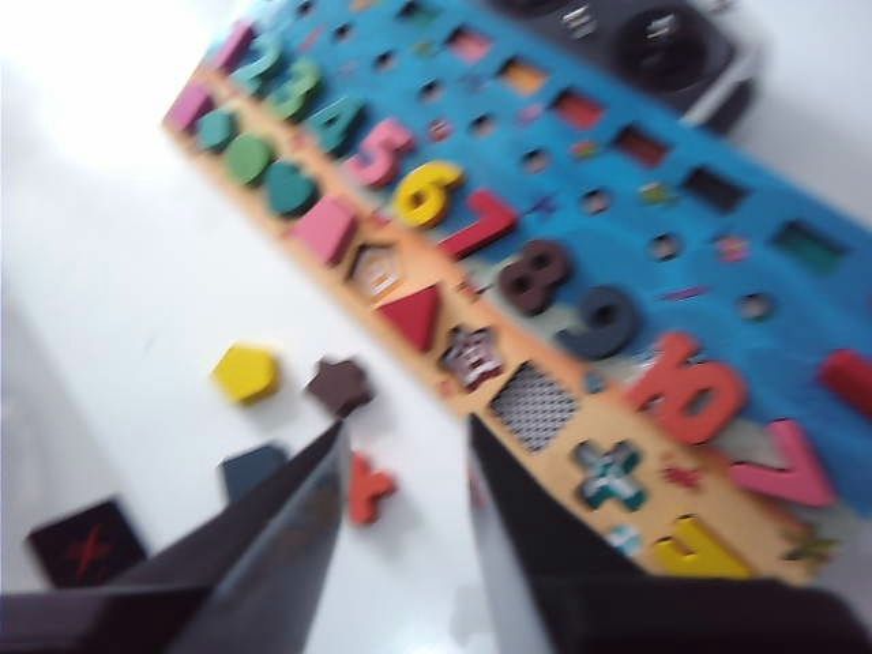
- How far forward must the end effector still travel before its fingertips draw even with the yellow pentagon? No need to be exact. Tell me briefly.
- About 180 millimeters along the axis.
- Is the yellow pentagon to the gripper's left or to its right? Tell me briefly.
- That's left.
